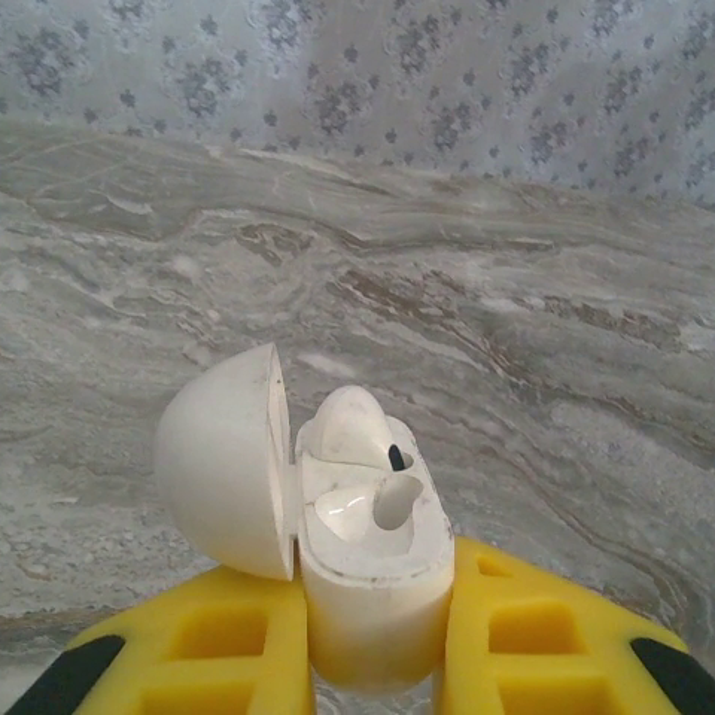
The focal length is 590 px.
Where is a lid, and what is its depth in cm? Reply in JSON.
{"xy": [221, 446], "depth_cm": 6.8}
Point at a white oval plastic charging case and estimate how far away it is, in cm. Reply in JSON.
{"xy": [356, 502], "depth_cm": 7.9}
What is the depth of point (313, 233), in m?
0.421
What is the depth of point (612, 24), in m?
0.536
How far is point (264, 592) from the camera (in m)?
0.071
